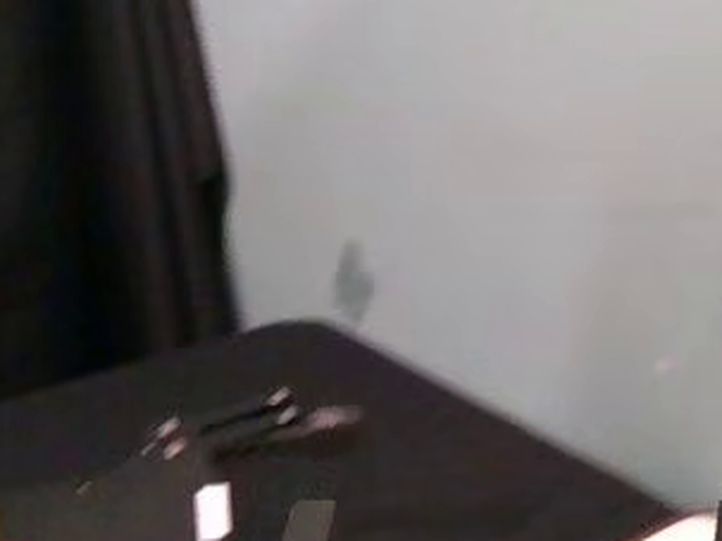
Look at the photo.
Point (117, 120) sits 34.0 inches from the camera.
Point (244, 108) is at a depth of 33.5 inches.
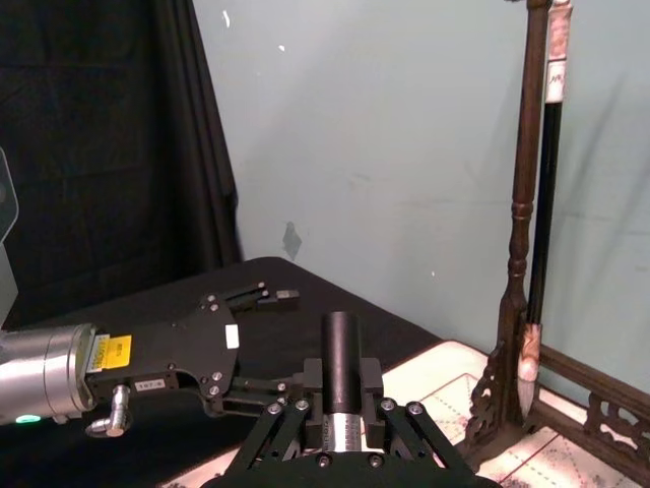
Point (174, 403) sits 16.1 inches from the camera.
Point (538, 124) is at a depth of 9.4 inches.
